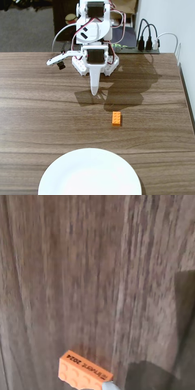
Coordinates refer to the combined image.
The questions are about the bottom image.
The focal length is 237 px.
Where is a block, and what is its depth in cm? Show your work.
Location: (83, 369)
Endpoints: (76, 388), (92, 363)
Size in the image = sqrt((92 - 76)^2 + (388 - 363)^2) = 30 px
Physical size ≈ 2.1 cm
Depth = focal length * physical size / size in the image = 237 * 2.1 / 30 = 16.6 cm
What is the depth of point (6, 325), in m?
0.208
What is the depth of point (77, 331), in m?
0.156
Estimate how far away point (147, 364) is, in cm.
13.2
